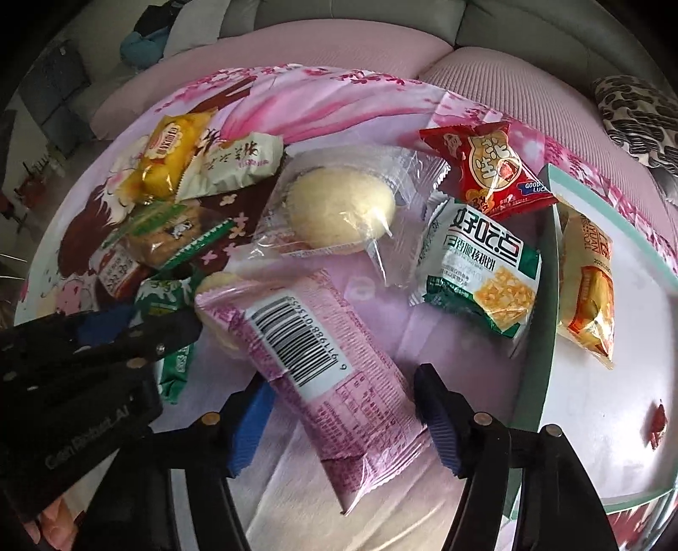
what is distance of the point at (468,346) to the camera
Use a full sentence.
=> From where the picture was taken, the point at (468,346) is about 12.0 cm away.
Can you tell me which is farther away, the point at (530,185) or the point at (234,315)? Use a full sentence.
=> Checking the point at (530,185) against the point at (234,315), the farther from the camera turns out to be the point at (530,185).
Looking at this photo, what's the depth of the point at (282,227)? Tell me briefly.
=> The point at (282,227) is at a depth of 12.2 cm.
